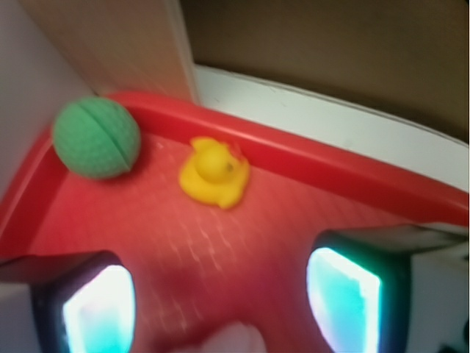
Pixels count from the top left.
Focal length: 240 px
1. To bring the pink plush bunny over to the yellow duck, does the robot need to move it down or up in the image?
up
2. Which way along the image's horizontal axis does the yellow duck need to go to meet the green knitted ball? Reply with left or right.
left
3. Compared with the green knitted ball, which side is the pink plush bunny on in the image, left or right?
right
4. Up or down in the image: which way must the pink plush bunny move to reach the green knitted ball?
up
5. Given a maximum jaw aperture of 50 millimeters, is the green knitted ball too wide to be grasped between the jaws? Answer yes or no.
no
